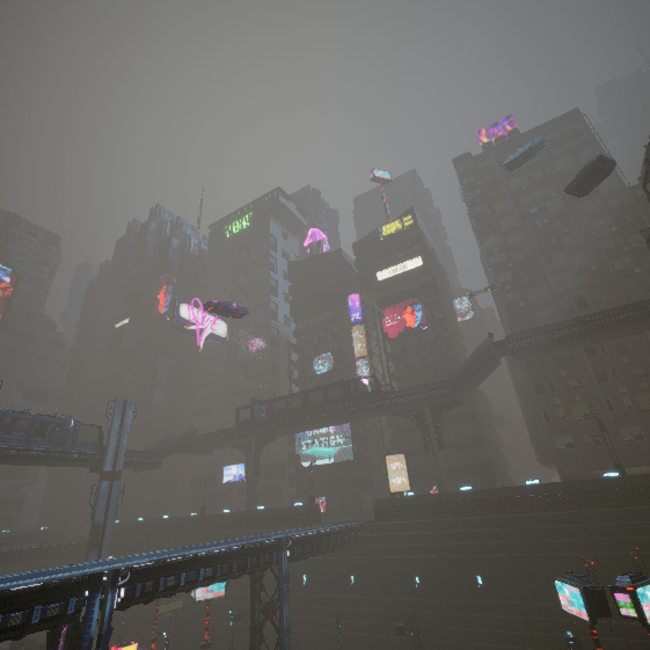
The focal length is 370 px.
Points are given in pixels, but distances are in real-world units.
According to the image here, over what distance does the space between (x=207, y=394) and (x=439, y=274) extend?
52650mm

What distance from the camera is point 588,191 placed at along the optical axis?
2919 cm

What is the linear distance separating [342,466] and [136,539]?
31.7 m

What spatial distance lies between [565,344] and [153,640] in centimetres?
4618

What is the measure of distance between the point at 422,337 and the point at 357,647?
3573 centimetres

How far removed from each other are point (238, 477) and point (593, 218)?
6704cm

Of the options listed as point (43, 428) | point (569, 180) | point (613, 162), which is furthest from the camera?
point (569, 180)

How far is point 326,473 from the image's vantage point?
5403 cm

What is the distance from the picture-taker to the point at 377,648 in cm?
3438

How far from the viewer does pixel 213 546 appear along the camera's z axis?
24.4 m

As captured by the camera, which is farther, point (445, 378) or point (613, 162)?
point (445, 378)

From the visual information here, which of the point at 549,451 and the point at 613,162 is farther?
the point at 549,451

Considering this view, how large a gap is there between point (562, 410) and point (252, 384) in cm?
5179

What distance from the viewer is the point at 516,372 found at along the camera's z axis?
48.7m

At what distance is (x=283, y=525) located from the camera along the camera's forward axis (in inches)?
1718

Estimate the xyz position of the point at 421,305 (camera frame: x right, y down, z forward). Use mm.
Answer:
(13719, -2859, 52996)

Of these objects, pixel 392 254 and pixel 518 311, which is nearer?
pixel 518 311

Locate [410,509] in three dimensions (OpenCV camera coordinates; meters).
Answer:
(8.36, 17.97, 36.89)

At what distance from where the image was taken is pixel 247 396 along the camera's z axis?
241ft

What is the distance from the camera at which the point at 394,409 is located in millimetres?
43749

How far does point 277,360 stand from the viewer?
2961 inches

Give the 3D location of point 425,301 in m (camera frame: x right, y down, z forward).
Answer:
(15.25, -3.56, 56.17)

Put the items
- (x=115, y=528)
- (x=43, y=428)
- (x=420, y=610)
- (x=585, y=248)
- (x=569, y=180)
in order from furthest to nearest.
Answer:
1. (x=115, y=528)
2. (x=569, y=180)
3. (x=585, y=248)
4. (x=43, y=428)
5. (x=420, y=610)
